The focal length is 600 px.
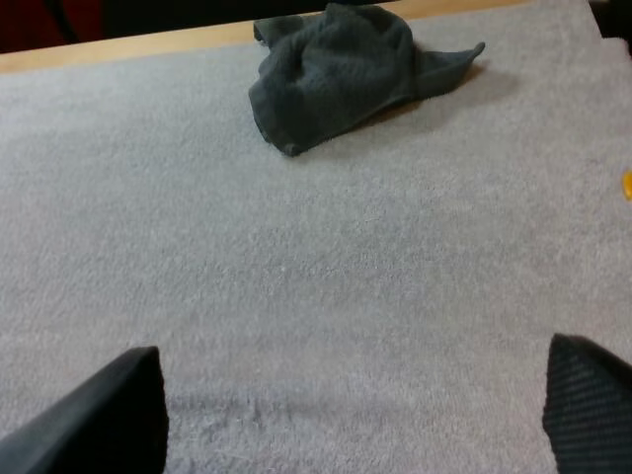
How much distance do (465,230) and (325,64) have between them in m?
0.211

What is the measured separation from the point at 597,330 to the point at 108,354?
1.064 feet

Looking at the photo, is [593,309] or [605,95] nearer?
[593,309]

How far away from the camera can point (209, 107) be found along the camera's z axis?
616 mm

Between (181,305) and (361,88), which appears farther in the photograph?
(361,88)

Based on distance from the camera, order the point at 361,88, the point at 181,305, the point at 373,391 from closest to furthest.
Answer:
1. the point at 373,391
2. the point at 181,305
3. the point at 361,88

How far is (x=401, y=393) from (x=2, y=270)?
35.6cm

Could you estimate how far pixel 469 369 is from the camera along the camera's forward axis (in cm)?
36.5

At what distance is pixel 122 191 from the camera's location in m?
0.551

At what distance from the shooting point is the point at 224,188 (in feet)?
1.726

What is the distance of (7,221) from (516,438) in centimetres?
47.0

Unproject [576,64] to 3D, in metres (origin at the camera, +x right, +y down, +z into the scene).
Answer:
(0.229, -0.164, 0.548)

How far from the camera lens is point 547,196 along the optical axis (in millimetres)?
447

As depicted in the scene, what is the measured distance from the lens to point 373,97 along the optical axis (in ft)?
1.764

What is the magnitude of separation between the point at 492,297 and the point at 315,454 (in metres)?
0.152

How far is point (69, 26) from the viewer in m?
1.208

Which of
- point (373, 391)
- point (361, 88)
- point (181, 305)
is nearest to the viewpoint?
point (373, 391)

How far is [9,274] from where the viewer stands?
1.657 feet

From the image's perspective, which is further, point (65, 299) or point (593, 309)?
point (65, 299)

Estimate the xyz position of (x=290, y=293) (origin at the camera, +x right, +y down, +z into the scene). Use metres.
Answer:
(-0.023, 0.034, 0.432)

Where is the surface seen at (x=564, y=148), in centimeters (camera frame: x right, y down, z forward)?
(19.0, -7.7, 47.8)

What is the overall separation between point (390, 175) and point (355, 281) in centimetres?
11.3

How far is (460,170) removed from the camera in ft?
1.589
